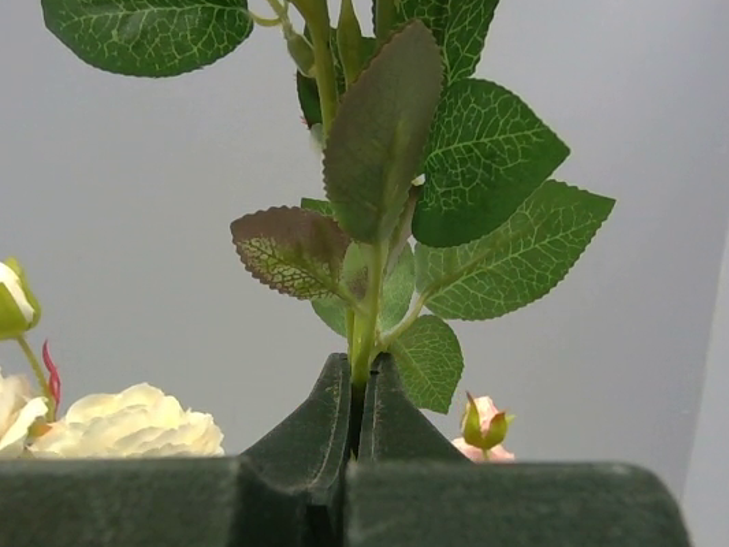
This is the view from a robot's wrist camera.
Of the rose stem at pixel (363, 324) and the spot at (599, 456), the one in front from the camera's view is the rose stem at pixel (363, 324).
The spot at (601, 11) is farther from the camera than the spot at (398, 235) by 42.1 cm.
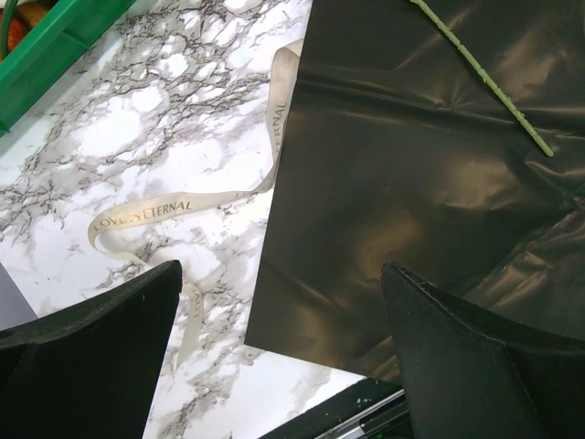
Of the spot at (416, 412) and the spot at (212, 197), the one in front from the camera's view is the spot at (416, 412).
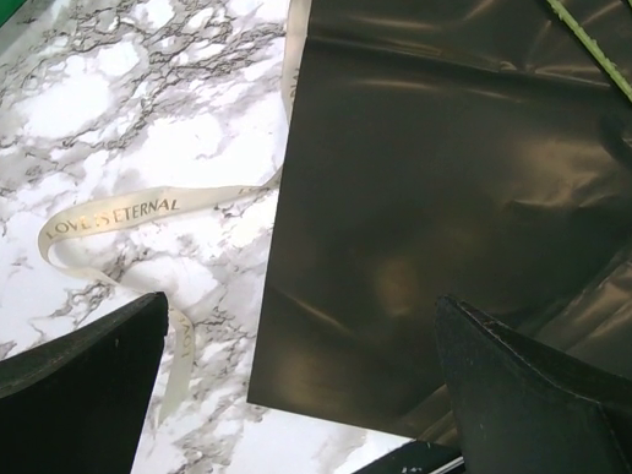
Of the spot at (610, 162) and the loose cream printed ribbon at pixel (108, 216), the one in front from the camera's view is the spot at (610, 162).
